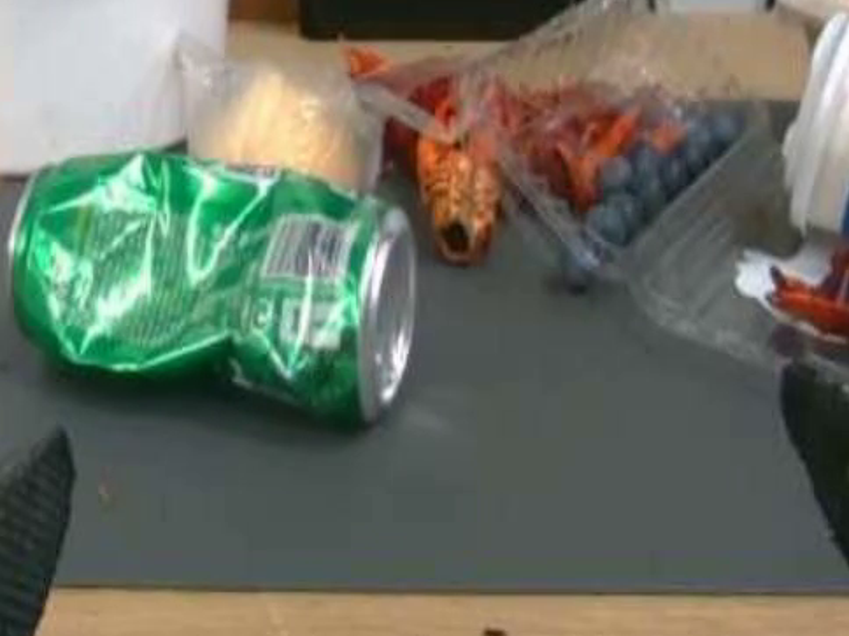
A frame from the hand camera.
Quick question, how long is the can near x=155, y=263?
~144 mm.

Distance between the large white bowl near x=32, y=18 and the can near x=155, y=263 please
~175 mm.

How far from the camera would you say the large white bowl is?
~420 mm.

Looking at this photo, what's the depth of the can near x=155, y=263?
~305 mm.

